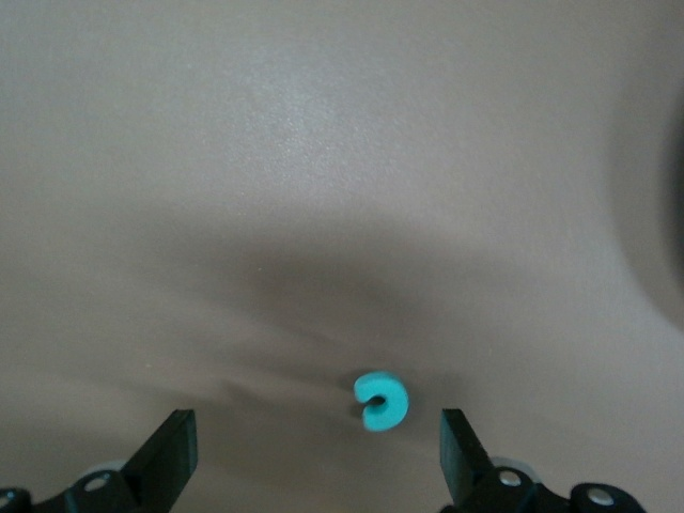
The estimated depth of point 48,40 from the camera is 16.3 cm.
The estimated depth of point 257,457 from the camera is 19.5 cm.
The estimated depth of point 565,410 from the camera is 19.7 cm.
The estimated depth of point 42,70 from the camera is 16.4 cm.
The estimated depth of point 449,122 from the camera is 17.4 cm.
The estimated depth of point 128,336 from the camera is 18.3 cm.
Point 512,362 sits 19.2 cm from the camera.
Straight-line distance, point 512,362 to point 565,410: 3.7 cm.
